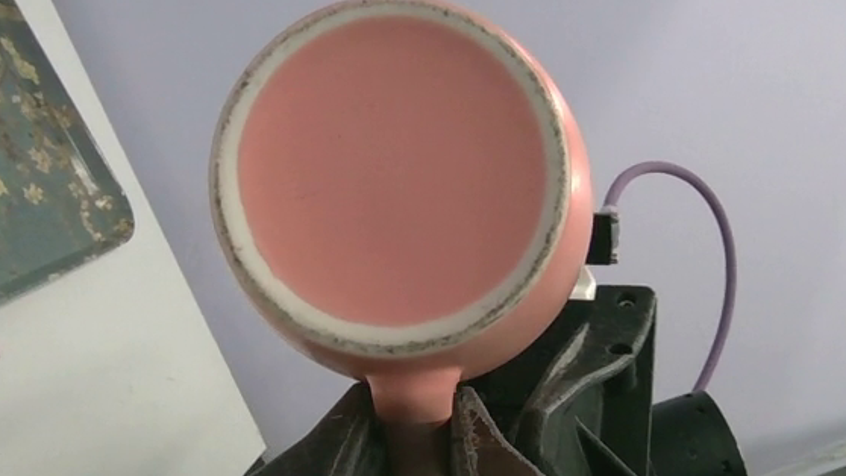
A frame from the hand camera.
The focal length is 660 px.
How far away from the viewer does the smooth pink ceramic mug sit?
[A] 44 mm
[B] 67 mm
[C] 154 mm
[D] 101 mm
=> [D]
Would the smooth pink ceramic mug make it through a 30 mm-wide passage?
[A] No
[B] Yes
=> [A]
